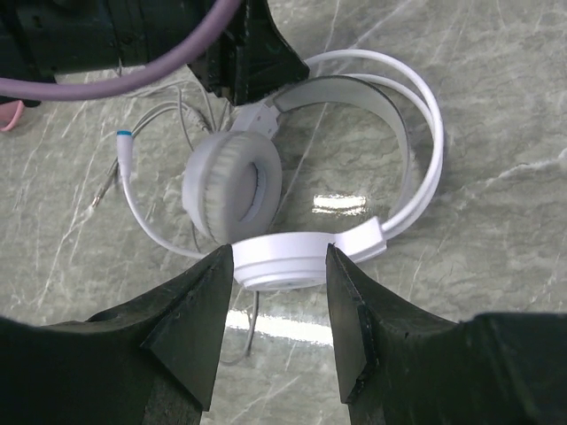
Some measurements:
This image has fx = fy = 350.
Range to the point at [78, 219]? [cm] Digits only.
47.5

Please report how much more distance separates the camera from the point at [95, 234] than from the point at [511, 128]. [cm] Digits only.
18.1

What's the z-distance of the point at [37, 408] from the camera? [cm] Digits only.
4.2

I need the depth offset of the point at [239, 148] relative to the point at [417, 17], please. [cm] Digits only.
-5.1

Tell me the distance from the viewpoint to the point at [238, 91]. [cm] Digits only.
26.7

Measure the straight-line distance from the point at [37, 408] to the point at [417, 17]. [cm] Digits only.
37.3

